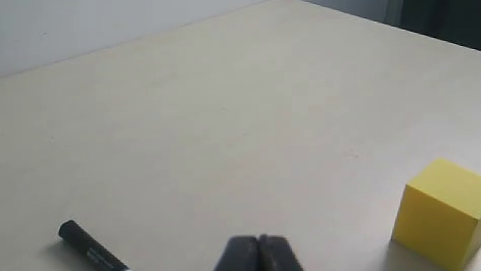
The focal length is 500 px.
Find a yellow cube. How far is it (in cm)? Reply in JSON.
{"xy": [445, 213], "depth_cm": 38.5}
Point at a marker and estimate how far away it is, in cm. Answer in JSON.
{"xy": [117, 270], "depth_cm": 37.0}
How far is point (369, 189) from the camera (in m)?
0.495
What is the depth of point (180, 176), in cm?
49.5
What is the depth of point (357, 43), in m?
0.856
